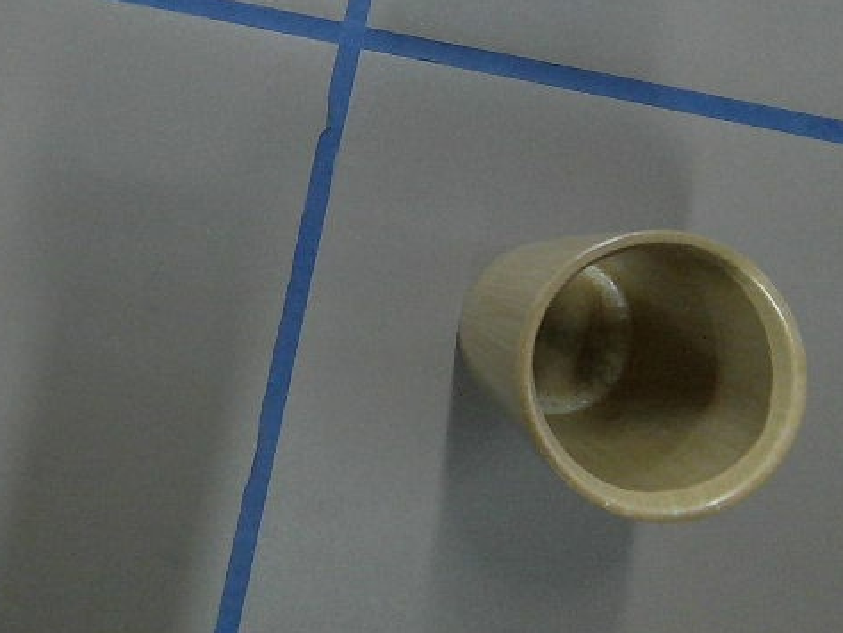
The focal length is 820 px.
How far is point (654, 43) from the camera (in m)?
0.367
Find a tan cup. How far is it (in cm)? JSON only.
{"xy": [638, 369], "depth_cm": 34.7}
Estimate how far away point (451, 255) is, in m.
0.367
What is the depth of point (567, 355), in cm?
36.0
